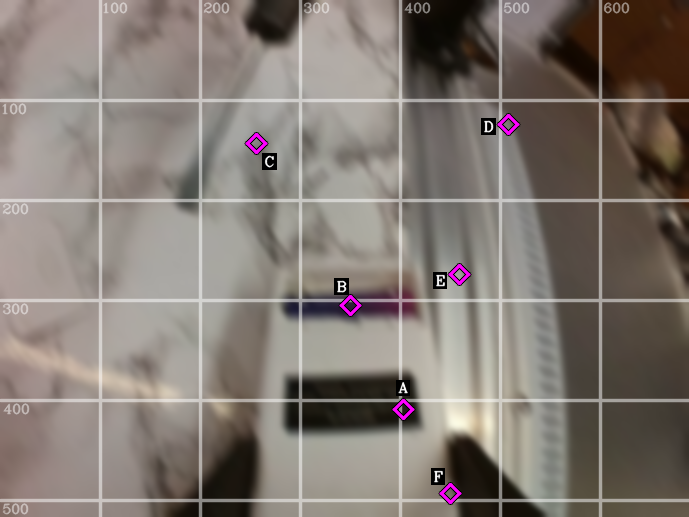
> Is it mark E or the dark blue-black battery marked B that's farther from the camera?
Mark E, by depth.
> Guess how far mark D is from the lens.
Mark D sits about 0.318 m away.
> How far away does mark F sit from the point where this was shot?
0.078 m or so.
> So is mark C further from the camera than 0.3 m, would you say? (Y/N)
N.
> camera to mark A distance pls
I'd estimate 0.093 m.
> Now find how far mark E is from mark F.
Just about 0.145 m.
